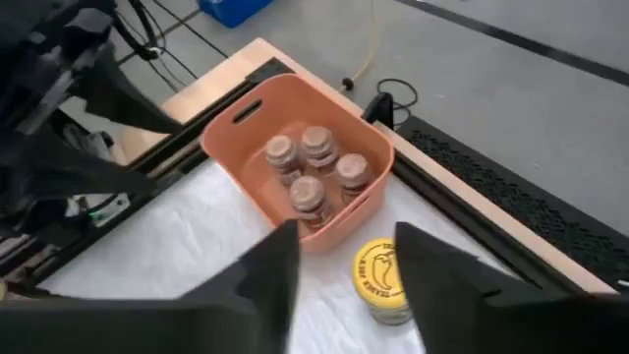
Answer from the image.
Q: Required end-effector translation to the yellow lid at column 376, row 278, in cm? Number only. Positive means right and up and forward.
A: 2.9, -8.5, 8.3
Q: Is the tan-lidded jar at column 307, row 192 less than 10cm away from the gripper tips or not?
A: no
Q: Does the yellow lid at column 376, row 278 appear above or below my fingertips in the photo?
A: below
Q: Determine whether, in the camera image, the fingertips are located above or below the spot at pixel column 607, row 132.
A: below
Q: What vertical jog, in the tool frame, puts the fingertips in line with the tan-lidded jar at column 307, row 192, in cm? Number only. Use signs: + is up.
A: -7.2
